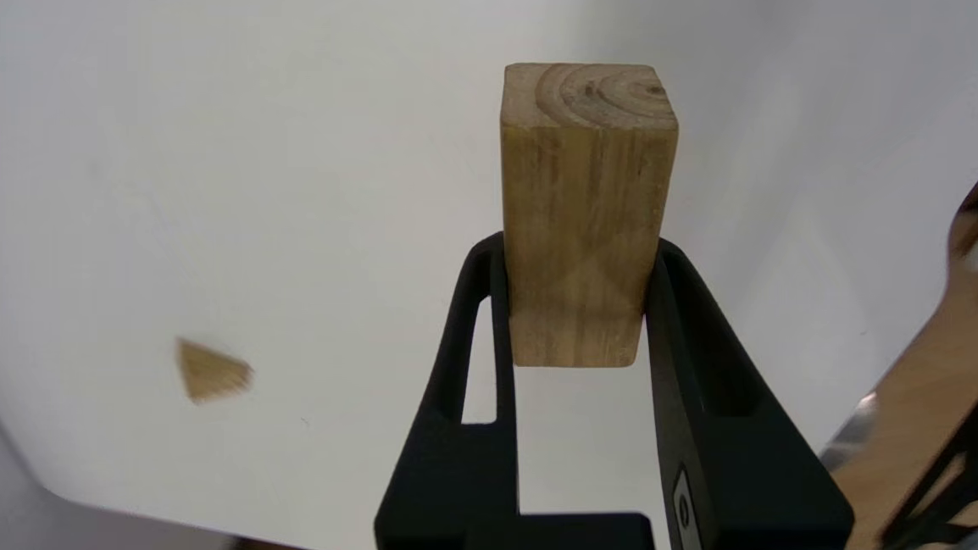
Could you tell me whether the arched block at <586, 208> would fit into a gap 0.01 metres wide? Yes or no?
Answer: No.
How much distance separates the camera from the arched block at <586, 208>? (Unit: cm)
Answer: 9.6
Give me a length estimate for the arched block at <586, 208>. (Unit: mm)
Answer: 63
